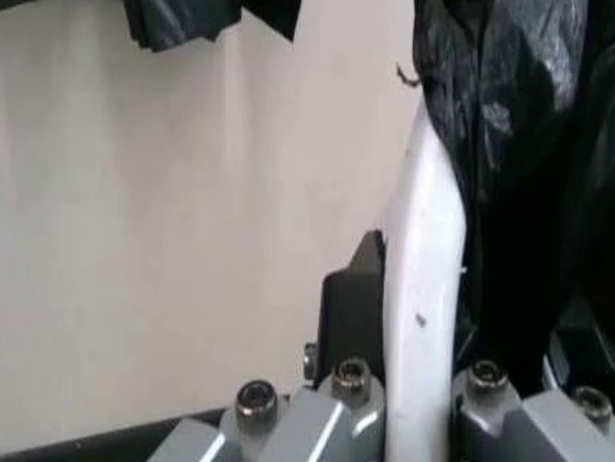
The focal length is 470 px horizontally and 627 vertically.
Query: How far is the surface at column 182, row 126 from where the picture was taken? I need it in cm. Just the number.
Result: 44.5
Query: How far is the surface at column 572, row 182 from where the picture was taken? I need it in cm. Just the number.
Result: 10.3
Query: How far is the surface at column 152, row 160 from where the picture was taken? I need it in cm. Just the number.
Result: 44.5
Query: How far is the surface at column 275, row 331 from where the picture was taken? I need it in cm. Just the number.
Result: 58.7
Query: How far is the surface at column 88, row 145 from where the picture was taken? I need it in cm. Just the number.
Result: 41.6
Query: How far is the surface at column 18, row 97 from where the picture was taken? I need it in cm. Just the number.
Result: 38.2
